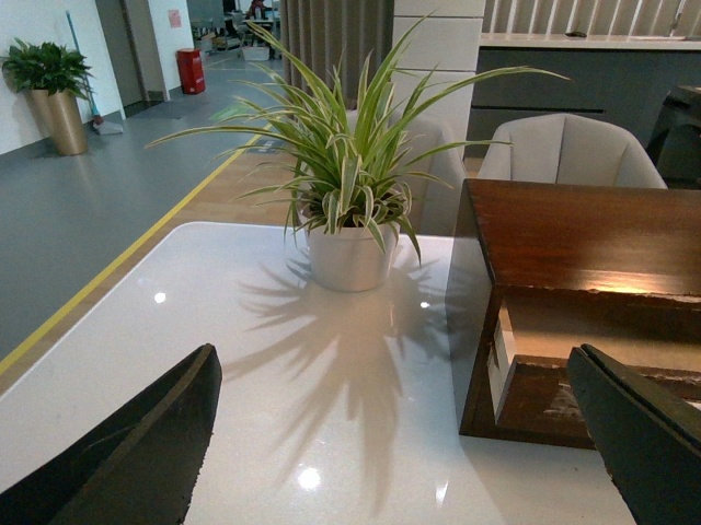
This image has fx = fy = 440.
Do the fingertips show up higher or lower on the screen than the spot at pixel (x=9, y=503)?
Higher
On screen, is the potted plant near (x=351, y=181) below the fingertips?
No
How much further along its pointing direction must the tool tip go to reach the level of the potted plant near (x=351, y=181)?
16.1 in
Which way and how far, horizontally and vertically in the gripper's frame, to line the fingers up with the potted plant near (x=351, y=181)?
Left by 0.3 in; down by 3.8 in
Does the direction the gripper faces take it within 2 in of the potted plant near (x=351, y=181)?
No
